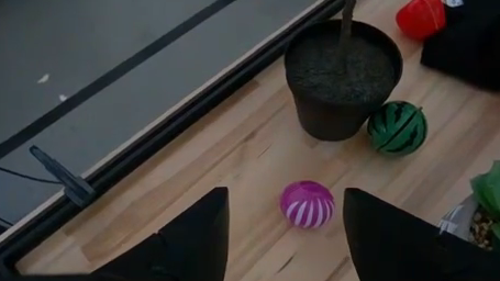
<question>Should I tell a person facing the camera to turn to their left from the green striped ball @ (398, 127) to find the purple striped ball @ (308, 205)?
(A) yes (B) no</question>
<answer>B</answer>
<question>If a person described the green striped ball @ (398, 127) as being to the left of the purple striped ball @ (308, 205) here, did they get it right?
(A) yes (B) no</question>
<answer>B</answer>
